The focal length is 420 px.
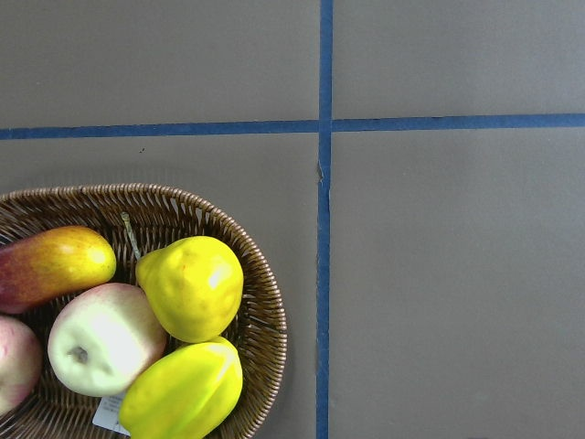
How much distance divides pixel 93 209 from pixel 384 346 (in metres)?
0.262

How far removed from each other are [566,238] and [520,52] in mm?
147

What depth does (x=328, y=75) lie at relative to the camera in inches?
13.59

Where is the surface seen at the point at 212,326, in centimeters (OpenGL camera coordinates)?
(-5.6, -7.5, -29.3)

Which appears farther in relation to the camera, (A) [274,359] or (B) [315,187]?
(B) [315,187]

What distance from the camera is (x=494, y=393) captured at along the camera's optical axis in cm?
33.5

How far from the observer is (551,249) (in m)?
0.326

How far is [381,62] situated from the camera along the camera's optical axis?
1.112 feet

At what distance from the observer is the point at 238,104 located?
35.6cm

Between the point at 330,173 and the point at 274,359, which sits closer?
the point at 274,359

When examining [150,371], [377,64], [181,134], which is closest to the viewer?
[150,371]

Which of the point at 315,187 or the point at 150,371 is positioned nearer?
the point at 150,371

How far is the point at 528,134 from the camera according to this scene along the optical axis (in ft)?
1.068

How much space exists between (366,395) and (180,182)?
0.780ft

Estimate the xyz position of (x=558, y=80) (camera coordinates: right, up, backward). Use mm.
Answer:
(202, 105, -322)

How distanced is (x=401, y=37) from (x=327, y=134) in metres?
0.096

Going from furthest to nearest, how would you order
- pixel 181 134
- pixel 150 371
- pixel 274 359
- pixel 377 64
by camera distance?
pixel 181 134 > pixel 377 64 > pixel 274 359 > pixel 150 371

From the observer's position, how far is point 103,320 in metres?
0.297

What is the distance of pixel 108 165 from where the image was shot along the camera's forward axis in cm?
37.2

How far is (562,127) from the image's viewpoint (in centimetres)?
32.2

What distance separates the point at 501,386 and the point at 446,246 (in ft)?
0.390

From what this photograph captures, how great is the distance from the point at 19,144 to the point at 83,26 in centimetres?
12.1

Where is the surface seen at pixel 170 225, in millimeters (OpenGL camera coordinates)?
(-103, -6, -352)
